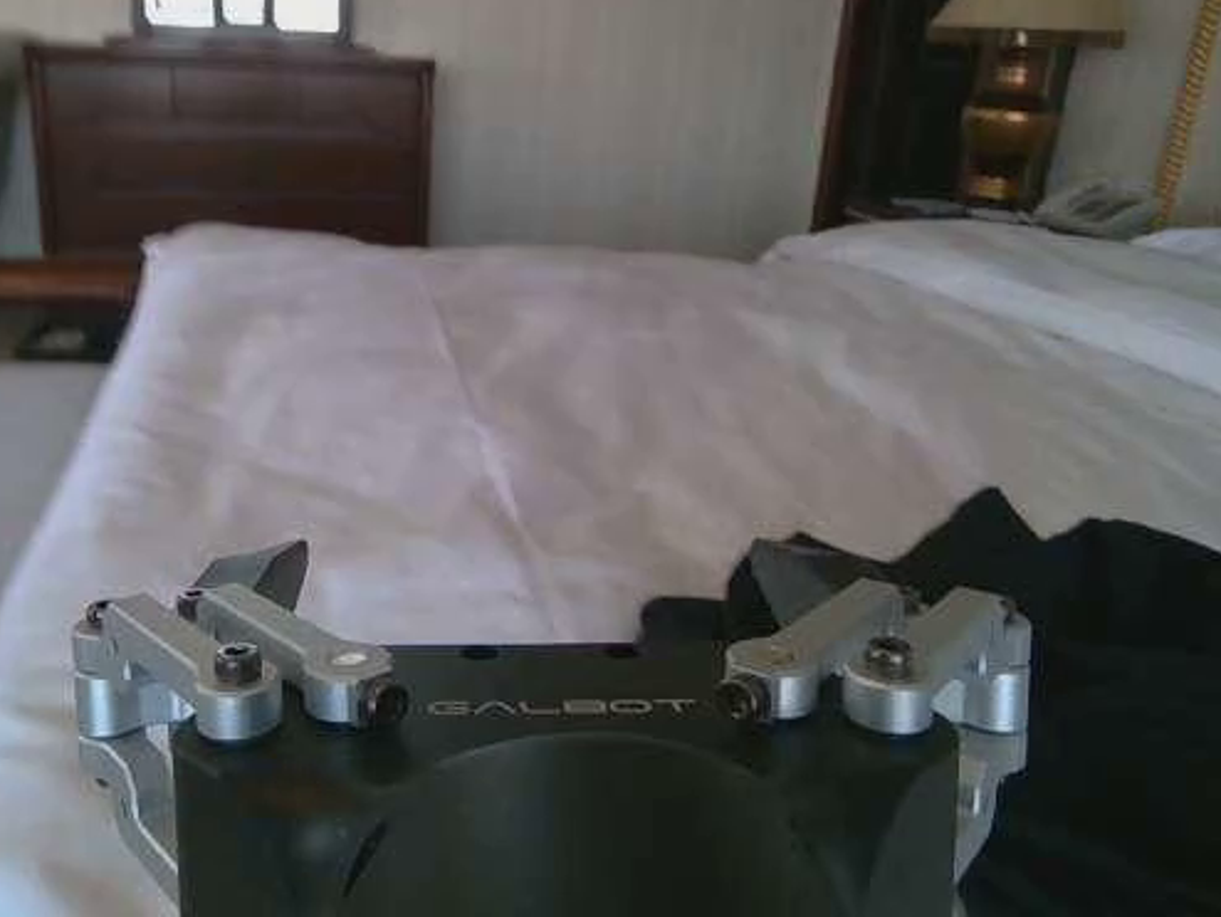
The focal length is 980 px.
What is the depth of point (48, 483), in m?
1.04
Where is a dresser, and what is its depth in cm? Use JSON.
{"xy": [295, 137], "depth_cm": 282.7}
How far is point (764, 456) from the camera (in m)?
0.77
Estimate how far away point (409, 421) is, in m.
0.79
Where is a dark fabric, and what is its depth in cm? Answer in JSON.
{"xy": [1135, 807], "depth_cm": 38.2}
